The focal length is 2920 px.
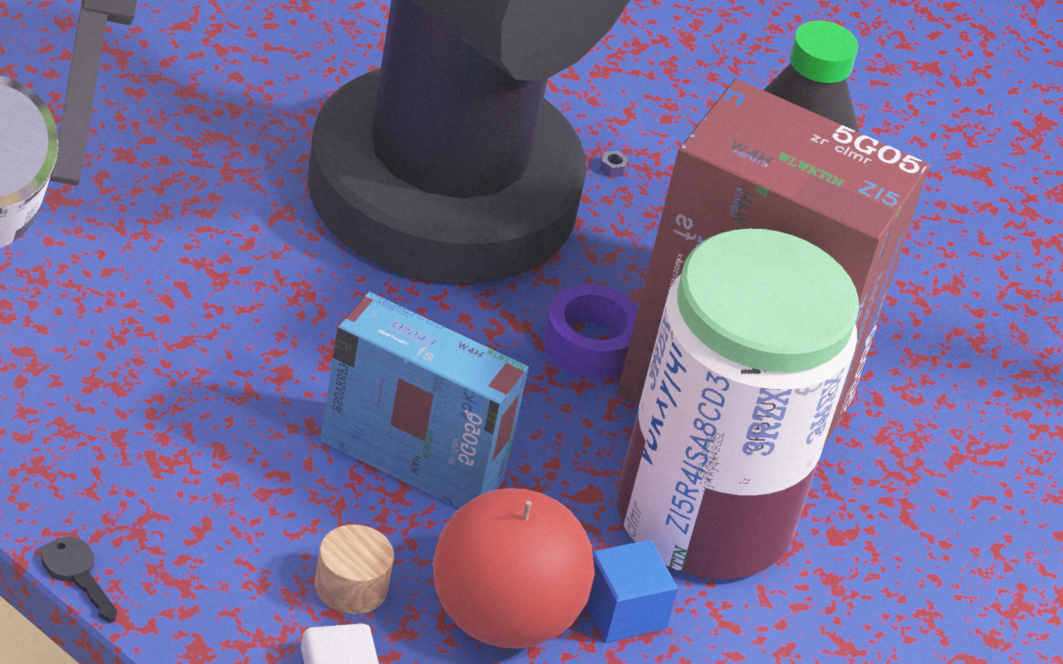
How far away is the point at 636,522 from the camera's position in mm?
1341

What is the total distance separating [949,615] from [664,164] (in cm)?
32.3

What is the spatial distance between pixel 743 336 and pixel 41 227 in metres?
0.39

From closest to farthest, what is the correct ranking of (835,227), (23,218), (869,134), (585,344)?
(23,218) < (835,227) < (585,344) < (869,134)

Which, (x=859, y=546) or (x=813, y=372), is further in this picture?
(x=859, y=546)

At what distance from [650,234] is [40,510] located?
370mm

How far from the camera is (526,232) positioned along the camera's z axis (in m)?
1.45

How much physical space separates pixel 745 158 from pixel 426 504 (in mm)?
218

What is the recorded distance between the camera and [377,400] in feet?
4.38

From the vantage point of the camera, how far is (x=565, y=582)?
4.139ft

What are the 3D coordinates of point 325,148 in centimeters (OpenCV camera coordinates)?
(-10.3, -9.3, 146.8)

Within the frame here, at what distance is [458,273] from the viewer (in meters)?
1.45

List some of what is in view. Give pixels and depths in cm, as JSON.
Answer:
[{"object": "nut", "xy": [617, 163], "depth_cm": 154.8}, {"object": "jar", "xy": [737, 402], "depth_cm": 126.1}]

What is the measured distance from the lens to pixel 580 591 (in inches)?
50.00

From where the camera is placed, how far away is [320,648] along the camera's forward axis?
1.26 metres

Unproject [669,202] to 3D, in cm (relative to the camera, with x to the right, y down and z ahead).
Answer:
(6.3, -5.9, 133.6)

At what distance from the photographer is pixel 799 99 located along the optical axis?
1.37m

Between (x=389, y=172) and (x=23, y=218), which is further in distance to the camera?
(x=389, y=172)
